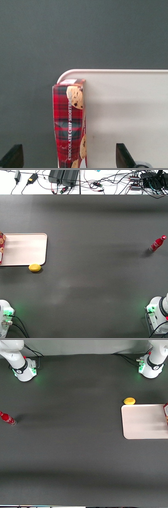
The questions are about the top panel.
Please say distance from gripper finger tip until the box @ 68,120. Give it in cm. 2.7
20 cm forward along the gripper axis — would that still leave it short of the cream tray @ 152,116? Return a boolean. False
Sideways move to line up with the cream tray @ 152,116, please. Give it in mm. 140 to the right
